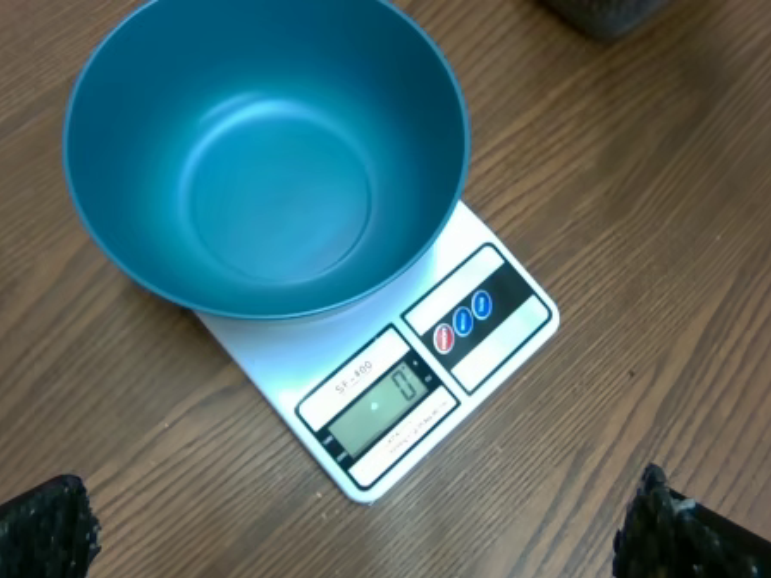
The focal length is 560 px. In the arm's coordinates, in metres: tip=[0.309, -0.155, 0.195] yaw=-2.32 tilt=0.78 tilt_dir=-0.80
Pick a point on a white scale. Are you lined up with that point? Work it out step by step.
White scale: pixel (374, 372)
Going straight down, the gripper lands at: (343, 499)
Offset right in the image ≈ 0.014 m
Offset up in the image ≈ 0.062 m
Image right, in the arm's axes = (cos(yaw), sin(yaw)) = (cos(-2.32), sin(-2.32)) = (-0.681, -0.732)
Image up, in the arm's axes = (-sin(yaw), cos(yaw)) = (0.732, -0.681)
Move = offset right * image right + offset up * image up = 0.014 * (-0.681, -0.732) + 0.062 * (0.732, -0.681) = (0.036, -0.052) m
New position = tip + move = (0.309, -0.155) + (0.036, -0.052) = (0.345, -0.207) m
Length of the move = sqrt(0.036^2 + (-0.052)^2) = 0.063 m
Lined up (within 0.02 m)? 0.063 >= 0.02, so no
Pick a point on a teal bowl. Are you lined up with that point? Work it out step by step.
Teal bowl: pixel (267, 128)
Going straight down, the gripper lands at: (343, 499)
Offset right in the image ≈ -0.046 m
Offset up in the image ≈ 0.189 m
Image right, in the arm's axes = (cos(yaw), sin(yaw)) = (cos(-2.32), sin(-2.32)) = (-0.681, -0.732)
Image up, in the arm's axes = (-sin(yaw), cos(yaw)) = (0.732, -0.681)
Move = offset right * image right + offset up * image up = -0.046 * (-0.681, -0.732) + 0.189 * (0.732, -0.681) = (0.170, -0.095) m
New position = tip + move = (0.309, -0.155) + (0.170, -0.095) = (0.479, -0.250) m
Length of the move = sqrt(0.170^2 + (-0.095)^2) = 0.195 m
Lined up (within 0.02 m)? 0.195 >= 0.02, so no
